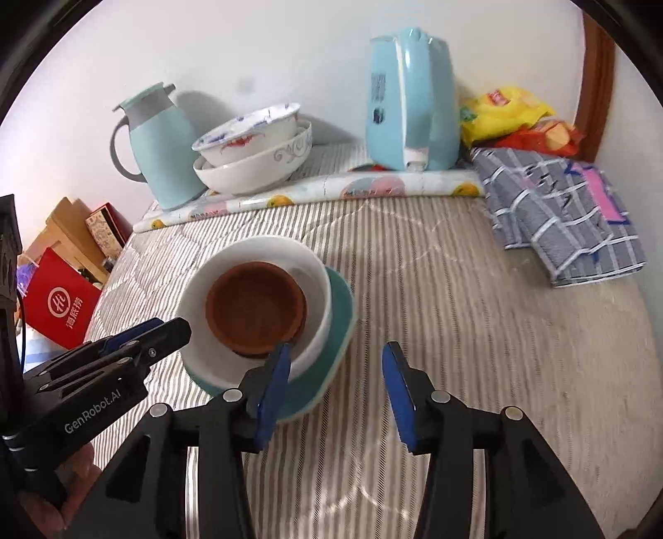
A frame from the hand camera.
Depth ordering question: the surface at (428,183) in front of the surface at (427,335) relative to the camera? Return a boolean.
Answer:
False
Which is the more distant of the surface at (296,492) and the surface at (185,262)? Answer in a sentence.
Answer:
That's the surface at (185,262).
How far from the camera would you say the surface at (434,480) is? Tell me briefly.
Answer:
About 4.3cm from the camera.
